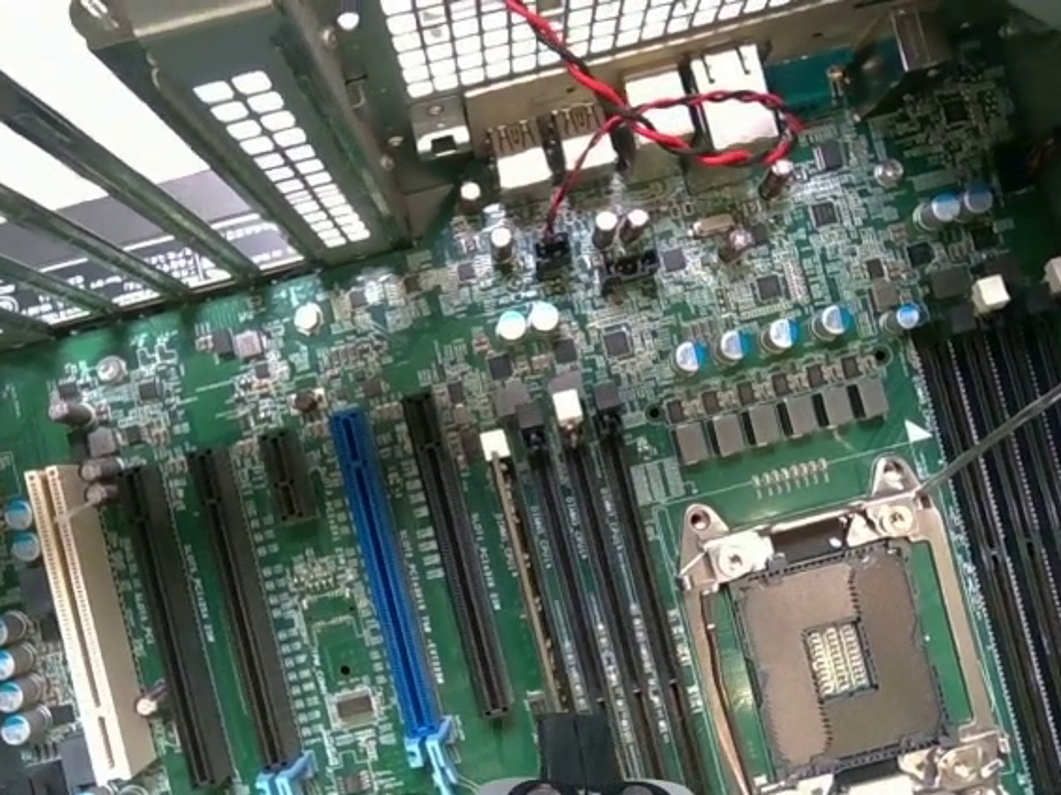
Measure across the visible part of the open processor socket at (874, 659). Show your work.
Real size ≈ 7.8 cm
Edge pixels: (706, 701), (973, 635)
Apparent size = √((973 − 706)² + (701 − 635)²) = 275 px
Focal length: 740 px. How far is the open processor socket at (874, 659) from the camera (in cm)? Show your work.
Distance from the camera = focal length × real size ÷ apparent size = 740 × 7.8 ÷ 275 = 21.0 cm
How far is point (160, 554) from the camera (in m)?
0.20
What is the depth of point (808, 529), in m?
0.21
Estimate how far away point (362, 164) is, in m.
0.16
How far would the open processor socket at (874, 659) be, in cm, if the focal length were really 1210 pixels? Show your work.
Distance from the camera = focal length × real size ÷ apparent size = 1210 × 7.8 ÷ 275 = 34.3 cm
